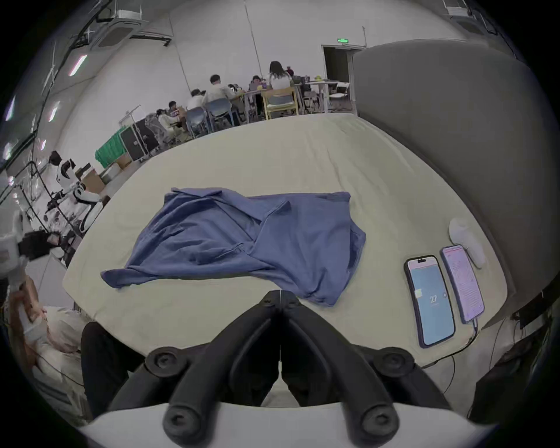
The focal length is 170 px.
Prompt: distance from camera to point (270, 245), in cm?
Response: 30.6

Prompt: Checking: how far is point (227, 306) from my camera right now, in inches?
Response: 10.0

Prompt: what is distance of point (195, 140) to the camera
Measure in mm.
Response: 1212

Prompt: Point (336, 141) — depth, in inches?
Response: 25.0

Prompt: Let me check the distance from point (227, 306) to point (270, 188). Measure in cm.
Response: 32.5

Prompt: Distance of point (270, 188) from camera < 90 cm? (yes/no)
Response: yes

